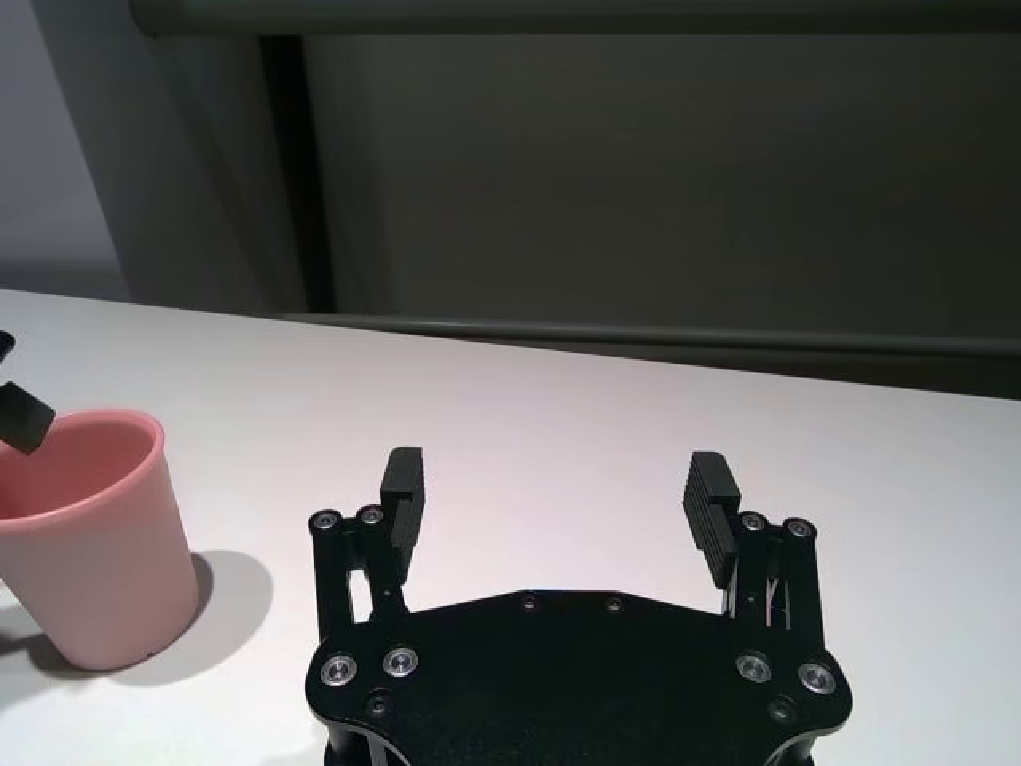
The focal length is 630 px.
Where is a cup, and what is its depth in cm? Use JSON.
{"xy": [93, 546], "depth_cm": 21.0}
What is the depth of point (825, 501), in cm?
32.5
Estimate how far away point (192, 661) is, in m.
0.25
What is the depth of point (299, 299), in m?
1.02
